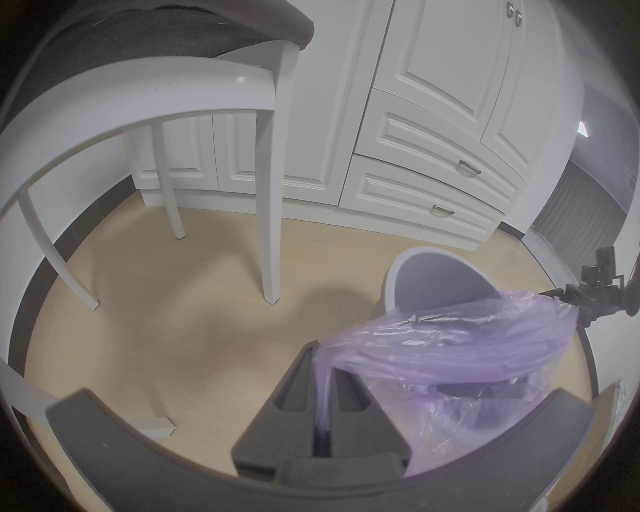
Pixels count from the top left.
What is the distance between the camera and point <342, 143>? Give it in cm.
41.8 centimetres.
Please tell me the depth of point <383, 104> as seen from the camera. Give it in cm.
33.5 centimetres.
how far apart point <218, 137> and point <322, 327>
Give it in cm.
57.0 centimetres.
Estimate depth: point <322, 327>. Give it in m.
0.355 metres.
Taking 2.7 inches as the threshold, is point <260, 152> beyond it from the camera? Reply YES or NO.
YES.
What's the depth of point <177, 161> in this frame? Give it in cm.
41.5 centimetres.
